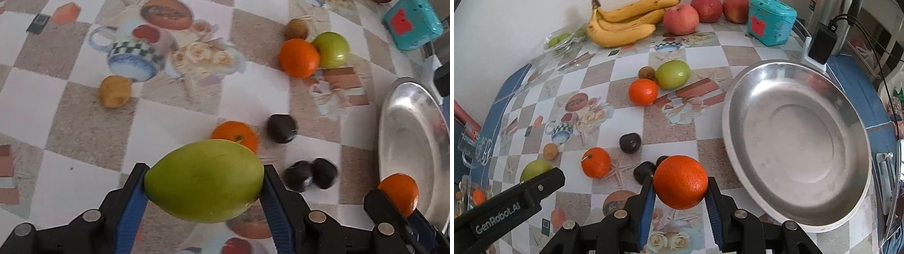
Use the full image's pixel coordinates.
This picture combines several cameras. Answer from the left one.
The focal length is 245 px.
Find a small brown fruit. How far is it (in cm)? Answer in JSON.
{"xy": [115, 92], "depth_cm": 17.1}
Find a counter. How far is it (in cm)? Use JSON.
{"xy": [77, 110], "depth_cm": 18.0}
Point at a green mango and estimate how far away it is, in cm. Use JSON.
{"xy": [203, 180], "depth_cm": 9.1}
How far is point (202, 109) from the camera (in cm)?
20.1
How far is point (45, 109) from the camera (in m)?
0.173
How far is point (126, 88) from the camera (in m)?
0.176
